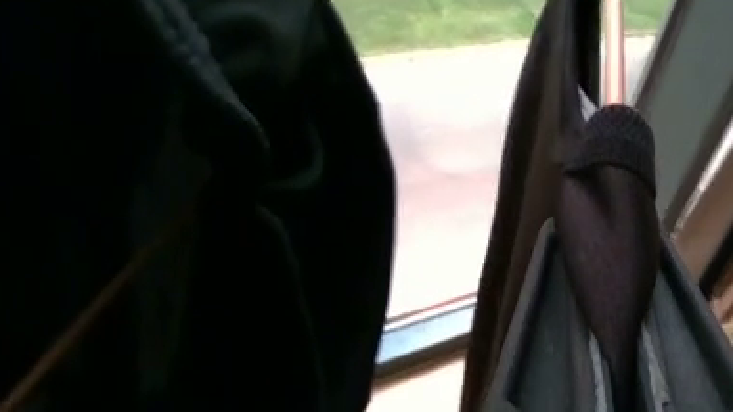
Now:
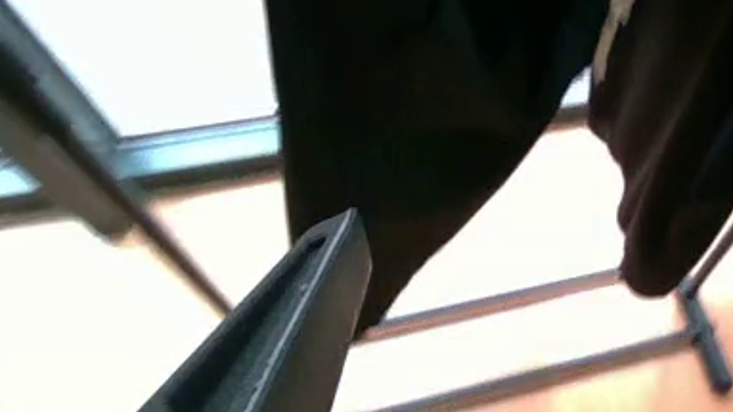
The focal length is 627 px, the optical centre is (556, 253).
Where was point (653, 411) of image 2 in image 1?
out of view
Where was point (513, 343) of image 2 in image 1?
out of view
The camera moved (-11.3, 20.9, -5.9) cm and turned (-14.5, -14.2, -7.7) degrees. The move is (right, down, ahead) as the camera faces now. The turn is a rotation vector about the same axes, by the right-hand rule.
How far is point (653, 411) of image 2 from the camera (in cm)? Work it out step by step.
Same point in image 1: out of view, so can't triangulate
Depth by eye ≈ 118.1 cm
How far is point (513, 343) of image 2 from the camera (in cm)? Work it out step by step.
Same point in image 1: out of view, so can't triangulate
Depth by eye ≈ 118.6 cm
